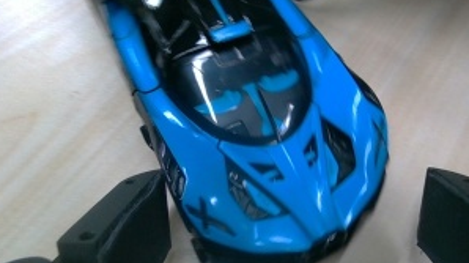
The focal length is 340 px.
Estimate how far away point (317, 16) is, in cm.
15.2
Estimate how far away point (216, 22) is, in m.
0.091
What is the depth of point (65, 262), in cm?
6.2
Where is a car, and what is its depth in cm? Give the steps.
Pixel: (265, 128)
Opposite edges: (149, 142), (338, 58)
Apparent size = √((338 − 149)² + (142 − 58)²) = 207 px
Actual size ≈ 5.5 cm
Distance from the camera = focal length × actual size ÷ apparent size = 340 × 5.5 ÷ 207 = 9.0 cm
